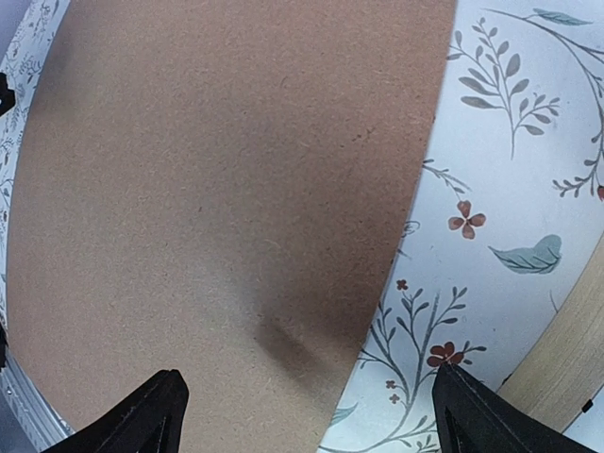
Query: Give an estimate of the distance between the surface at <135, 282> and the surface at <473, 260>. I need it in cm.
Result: 15.0 cm
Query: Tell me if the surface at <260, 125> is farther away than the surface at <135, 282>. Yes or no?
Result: no
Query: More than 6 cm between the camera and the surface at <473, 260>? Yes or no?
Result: yes
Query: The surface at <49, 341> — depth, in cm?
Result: 18.1 cm
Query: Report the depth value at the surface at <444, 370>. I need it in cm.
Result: 8.8 cm
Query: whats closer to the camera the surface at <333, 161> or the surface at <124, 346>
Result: the surface at <333, 161>
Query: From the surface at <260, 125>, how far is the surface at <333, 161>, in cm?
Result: 3.4 cm
